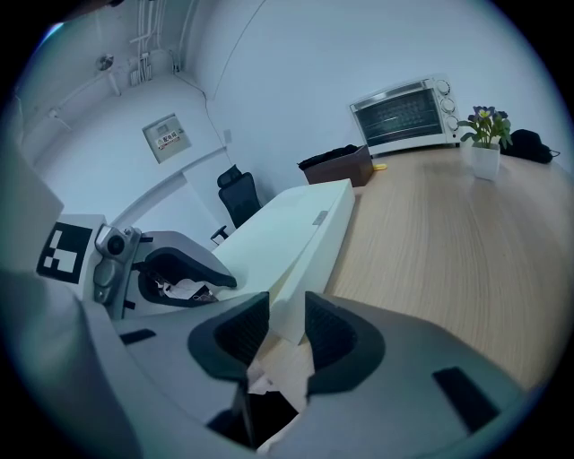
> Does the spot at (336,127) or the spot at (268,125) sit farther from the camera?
spot at (268,125)
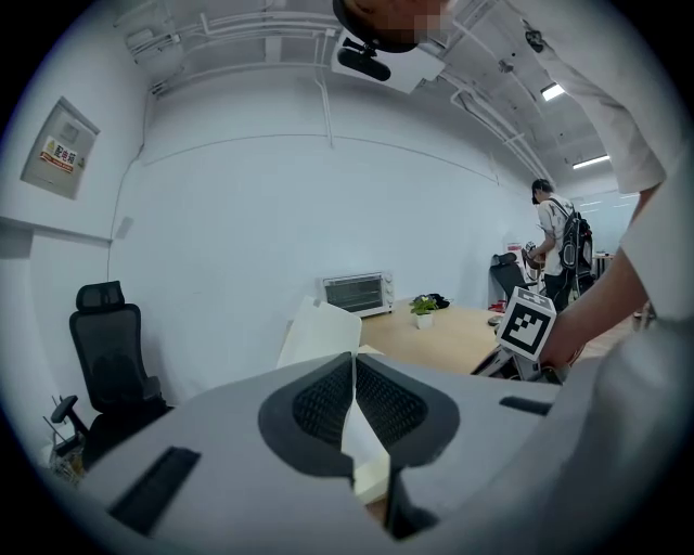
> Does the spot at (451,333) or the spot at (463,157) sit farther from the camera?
spot at (463,157)
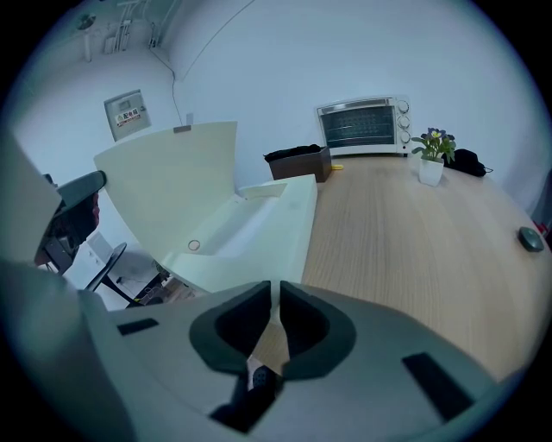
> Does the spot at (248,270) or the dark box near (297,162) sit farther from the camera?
dark box near (297,162)
